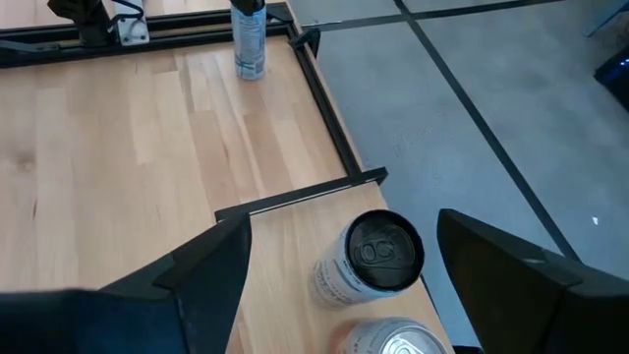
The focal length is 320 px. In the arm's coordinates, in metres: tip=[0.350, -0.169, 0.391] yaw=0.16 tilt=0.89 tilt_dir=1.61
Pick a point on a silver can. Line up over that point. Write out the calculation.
Silver can: pixel (378, 258)
Spot straight below the gripper: (288, 318)
Offset right in the picture ≈ 0.045 m
Offset up in the picture ≈ 0.020 m
Picture right, in the arm's axes = (cos(yaw), sin(yaw)) = (cos(0.16), sin(0.16)) = (0.987, 0.159)
Picture up, in the arm's axes = (-sin(yaw), cos(yaw)) = (-0.159, 0.987)
Move = offset right · picture right + offset up · picture up = 0.045 · (0.987, 0.159) + 0.020 · (-0.159, 0.987) = (0.041, 0.027) m
New position = tip + move = (0.350, -0.169) + (0.041, 0.027) = (0.391, -0.142) m
Distance to move = √(0.041² + 0.027²) = 0.049 m
Already lined up (within 0.02 m)? 0.049 ≥ 0.02, so no
